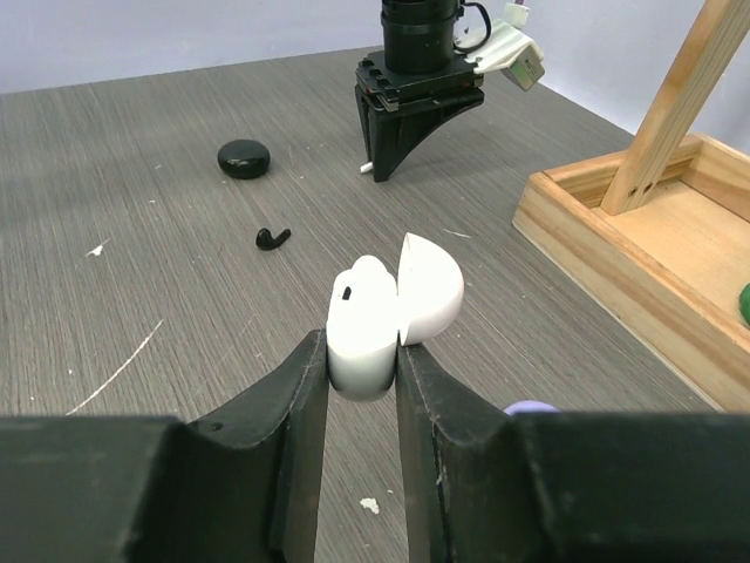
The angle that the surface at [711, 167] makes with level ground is 86°.
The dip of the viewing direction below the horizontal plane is 45°.
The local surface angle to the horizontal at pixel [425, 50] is 86°.
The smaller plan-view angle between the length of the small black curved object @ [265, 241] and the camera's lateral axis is 38°.
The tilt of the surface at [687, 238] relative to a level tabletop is 1°.
